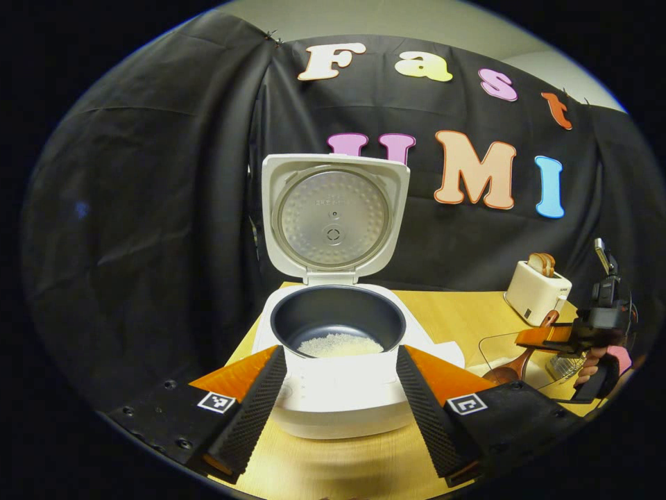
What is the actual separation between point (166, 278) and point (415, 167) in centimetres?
79.7

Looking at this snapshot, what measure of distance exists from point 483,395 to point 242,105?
902mm

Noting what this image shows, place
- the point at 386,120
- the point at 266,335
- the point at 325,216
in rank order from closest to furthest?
1. the point at 266,335
2. the point at 325,216
3. the point at 386,120

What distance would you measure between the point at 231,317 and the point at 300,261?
0.474 metres

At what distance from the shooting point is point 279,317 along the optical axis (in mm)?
303

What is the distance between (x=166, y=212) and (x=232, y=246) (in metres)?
0.268

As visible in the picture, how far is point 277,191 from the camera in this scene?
0.320 m

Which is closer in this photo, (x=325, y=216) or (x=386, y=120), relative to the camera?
(x=325, y=216)

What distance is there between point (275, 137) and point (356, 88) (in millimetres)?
358

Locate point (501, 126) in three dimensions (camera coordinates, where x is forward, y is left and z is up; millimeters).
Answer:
(498, -591, 514)

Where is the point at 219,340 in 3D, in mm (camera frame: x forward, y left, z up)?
(618, 387, -341)

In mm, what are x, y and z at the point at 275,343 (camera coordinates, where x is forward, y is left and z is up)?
(233, 69, -123)

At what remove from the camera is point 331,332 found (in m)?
0.378

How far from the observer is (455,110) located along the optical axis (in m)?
0.523

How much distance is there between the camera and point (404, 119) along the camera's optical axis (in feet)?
1.920

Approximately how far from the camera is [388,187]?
32.3 cm

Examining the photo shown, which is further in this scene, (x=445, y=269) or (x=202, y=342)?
(x=445, y=269)

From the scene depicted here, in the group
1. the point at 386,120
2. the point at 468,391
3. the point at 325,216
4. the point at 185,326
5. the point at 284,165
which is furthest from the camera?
the point at 386,120

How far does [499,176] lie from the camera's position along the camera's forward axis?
56.0 cm

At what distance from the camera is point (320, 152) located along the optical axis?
2.273 ft

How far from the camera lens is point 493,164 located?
1.809 feet

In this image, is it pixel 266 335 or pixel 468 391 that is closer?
pixel 468 391

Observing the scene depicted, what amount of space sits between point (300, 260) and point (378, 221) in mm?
151
